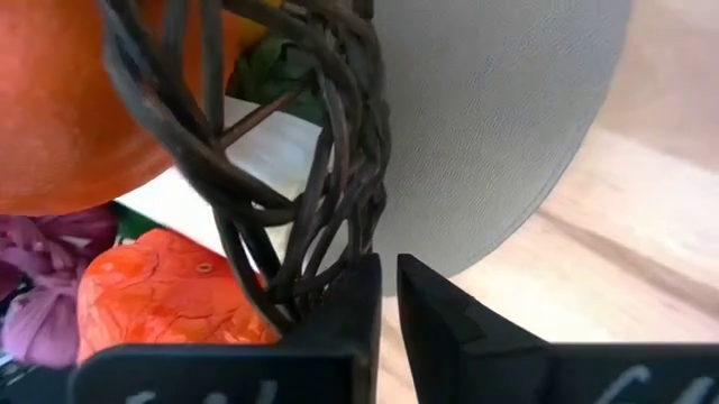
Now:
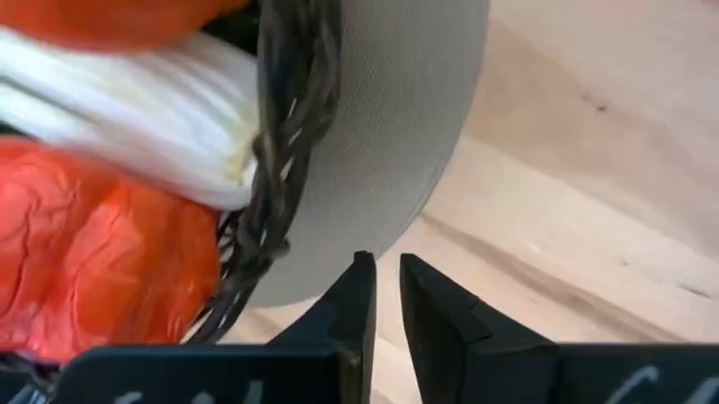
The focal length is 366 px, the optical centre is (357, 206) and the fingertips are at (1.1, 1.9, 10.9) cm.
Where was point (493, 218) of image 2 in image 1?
[626, 215]
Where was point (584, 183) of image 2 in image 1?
out of view
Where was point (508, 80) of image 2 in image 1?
[660, 63]
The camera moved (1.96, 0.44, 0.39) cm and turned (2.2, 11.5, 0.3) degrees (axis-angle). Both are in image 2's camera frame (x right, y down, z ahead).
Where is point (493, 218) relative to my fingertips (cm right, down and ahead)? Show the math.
Match in image 1: (626, 215)
Lens distortion: small
Corrected for the turn = (626, 215) rotated by (-2.2, -11.5, -0.3) degrees = (527, 226)
Shift in x = 527 - 493 = 34 px
Pixels from centre = 527 - 357 = 170 px
Depth = (focal length * move right - pixels from centre * move ahead) / shift = (366 * 1.96 - 170 * 0.39) / 34 = (717.36 - 66.3) / 34 = 651.06 / 34 = 19.1 cm
Right of the camera = (x - centre x) * depth / focal length = (493 - 357) * 19.1 / 366 = 7.1 cm
Down from the camera = (y - centre y) * depth / focal length = (218 - 206) * 19.1 / 366 = 0.6 cm
From the fingertips = (right, down, depth) - fingertips = (7.1, 0.6, 19.1) - (1.1, 1.9, 10.9) = (6.0, -1.3, 8.2) cm
Between the fingers? no
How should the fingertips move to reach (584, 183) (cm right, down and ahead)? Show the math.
Match in image 1: out of view, so can't triangulate
Depth by eye: about 16.3 cm
Right of the camera: about 10.3 cm
Down from the camera: about -1.0 cm
From the fingertips = (right, down, depth) - fingertips = (10.3, -1.0, 16.3) - (1.1, 1.9, 10.9) = (9.2, -2.9, 5.4) cm
Between the fingers? no
